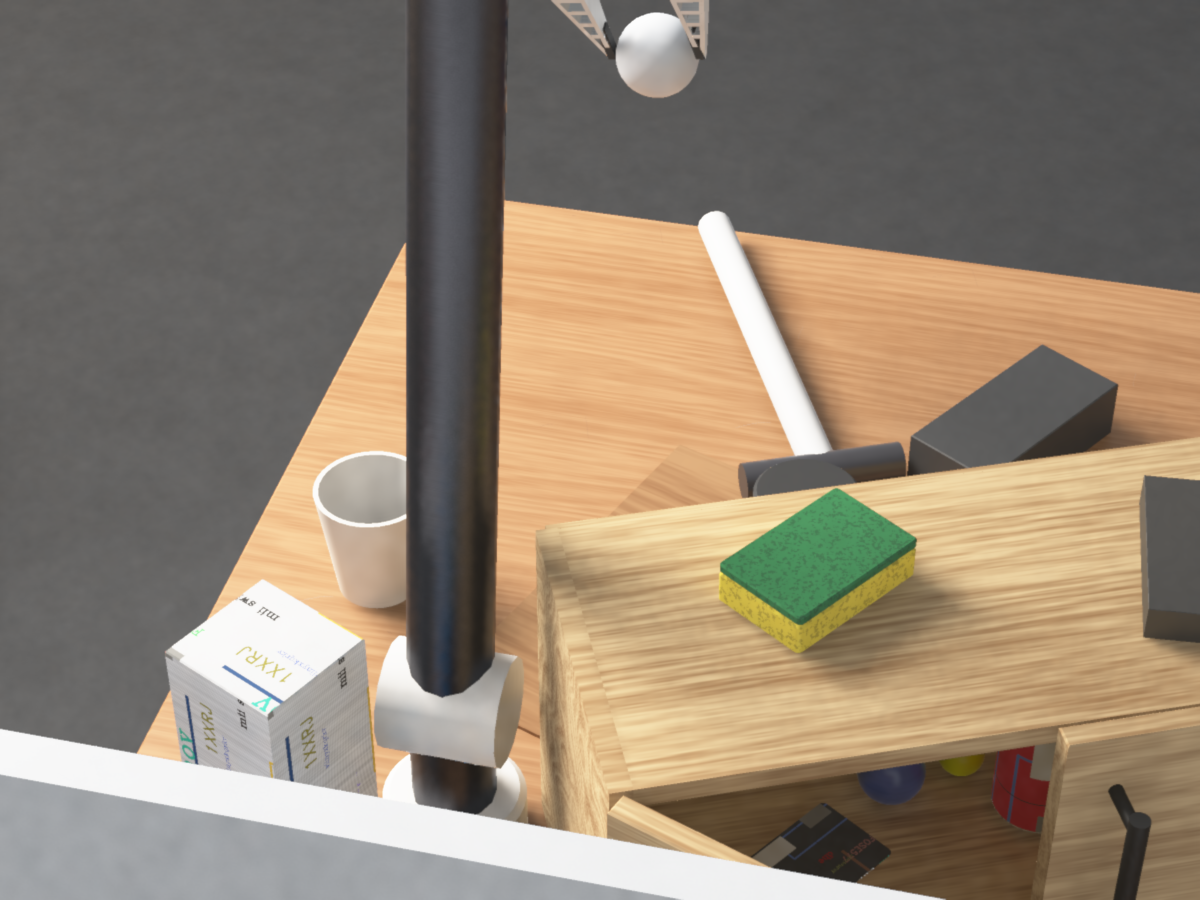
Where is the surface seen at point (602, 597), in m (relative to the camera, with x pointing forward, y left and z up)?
(1.297, -0.001, -0.076)

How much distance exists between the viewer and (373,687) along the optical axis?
1551mm

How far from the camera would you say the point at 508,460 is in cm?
172.1

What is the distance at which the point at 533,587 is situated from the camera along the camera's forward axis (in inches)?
63.83

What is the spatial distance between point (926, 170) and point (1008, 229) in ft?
0.544

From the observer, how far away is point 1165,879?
1.296 metres

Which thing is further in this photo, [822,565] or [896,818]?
[896,818]

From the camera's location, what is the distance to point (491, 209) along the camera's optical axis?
122.6cm

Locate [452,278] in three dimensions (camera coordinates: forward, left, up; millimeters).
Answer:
(1235, 73, 85)

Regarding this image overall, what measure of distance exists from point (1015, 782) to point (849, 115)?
211.6cm

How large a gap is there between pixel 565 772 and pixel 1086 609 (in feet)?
0.948

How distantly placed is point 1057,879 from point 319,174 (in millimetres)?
2205

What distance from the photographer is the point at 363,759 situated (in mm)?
1334

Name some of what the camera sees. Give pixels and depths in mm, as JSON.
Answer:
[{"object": "cup", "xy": [356, 544], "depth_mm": 1561}, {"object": "card", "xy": [824, 847], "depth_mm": 1429}]

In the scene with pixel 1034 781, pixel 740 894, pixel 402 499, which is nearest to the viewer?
pixel 740 894

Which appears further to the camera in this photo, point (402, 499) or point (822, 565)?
point (402, 499)

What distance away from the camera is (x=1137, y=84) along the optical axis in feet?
11.451

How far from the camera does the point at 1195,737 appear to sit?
122.9 centimetres
